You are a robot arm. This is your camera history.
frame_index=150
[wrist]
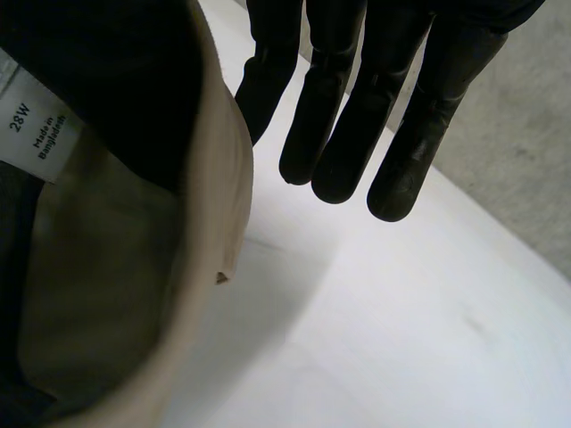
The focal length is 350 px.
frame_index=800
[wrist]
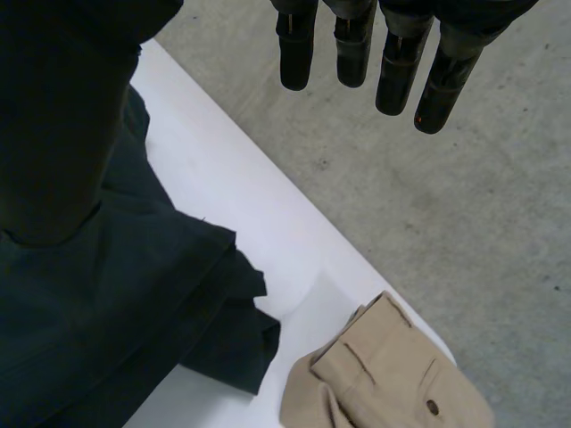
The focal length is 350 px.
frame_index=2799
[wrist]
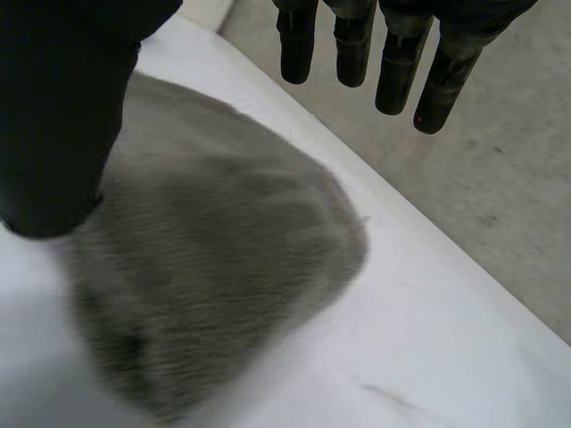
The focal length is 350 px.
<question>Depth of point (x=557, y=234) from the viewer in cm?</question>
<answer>56.2 cm.</answer>
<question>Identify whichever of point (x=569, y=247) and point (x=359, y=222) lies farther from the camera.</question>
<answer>Point (x=569, y=247).</answer>
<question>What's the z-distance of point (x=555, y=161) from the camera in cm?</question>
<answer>55.6 cm.</answer>
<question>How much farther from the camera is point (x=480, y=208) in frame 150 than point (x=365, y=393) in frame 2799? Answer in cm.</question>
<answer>41.0 cm.</answer>
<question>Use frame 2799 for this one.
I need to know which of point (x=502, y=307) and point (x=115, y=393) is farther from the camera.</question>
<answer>Point (x=502, y=307).</answer>
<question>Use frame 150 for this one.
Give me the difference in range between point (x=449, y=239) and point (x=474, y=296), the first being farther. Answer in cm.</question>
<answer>6.8 cm.</answer>
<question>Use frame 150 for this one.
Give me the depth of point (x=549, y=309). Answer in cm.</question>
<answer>43.4 cm.</answer>
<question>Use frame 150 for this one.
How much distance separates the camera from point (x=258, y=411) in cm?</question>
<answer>15.1 cm.</answer>
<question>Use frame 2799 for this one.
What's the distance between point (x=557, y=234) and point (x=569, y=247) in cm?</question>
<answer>2.4 cm.</answer>
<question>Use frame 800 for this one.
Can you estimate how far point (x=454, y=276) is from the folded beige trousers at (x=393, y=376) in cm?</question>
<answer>33.9 cm.</answer>
